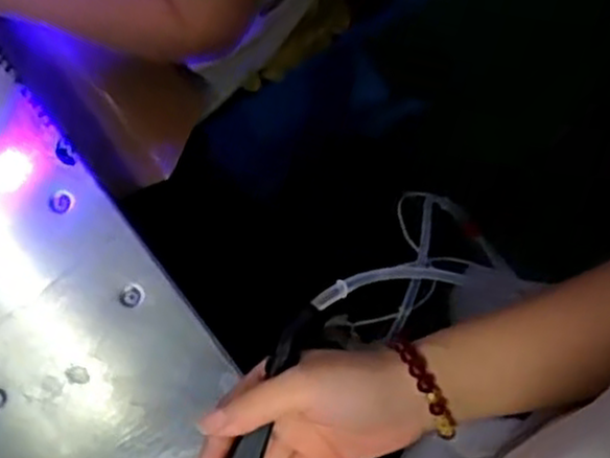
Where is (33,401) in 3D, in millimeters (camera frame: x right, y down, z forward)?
(-227, 144, 679)

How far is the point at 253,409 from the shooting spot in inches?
15.34

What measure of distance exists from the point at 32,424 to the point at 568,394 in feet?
1.467

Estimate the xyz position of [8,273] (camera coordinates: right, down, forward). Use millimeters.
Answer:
(-455, 68, 1260)

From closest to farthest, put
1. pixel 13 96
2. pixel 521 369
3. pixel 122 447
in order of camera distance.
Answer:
pixel 521 369 → pixel 122 447 → pixel 13 96

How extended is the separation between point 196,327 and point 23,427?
16.5 cm

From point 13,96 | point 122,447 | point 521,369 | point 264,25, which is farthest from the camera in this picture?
point 264,25

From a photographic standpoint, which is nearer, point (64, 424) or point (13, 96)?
point (64, 424)

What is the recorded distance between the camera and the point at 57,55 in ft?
2.836

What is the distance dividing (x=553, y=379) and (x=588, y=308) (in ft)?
0.131

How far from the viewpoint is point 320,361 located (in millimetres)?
399

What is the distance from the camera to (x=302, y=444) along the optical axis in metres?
0.437

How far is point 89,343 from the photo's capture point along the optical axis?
2.272ft

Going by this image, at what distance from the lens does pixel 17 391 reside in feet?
2.234

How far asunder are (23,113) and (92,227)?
0.121 m

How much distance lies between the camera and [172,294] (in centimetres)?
71.7

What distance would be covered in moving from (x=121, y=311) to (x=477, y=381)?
0.377 m

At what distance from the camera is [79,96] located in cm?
86.9

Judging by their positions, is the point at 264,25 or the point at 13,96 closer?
the point at 13,96

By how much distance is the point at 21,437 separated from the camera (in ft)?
2.195

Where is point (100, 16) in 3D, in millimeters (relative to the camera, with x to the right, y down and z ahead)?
(-167, -172, 690)

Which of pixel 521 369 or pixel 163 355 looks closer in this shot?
pixel 521 369

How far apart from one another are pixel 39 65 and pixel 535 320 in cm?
62.5
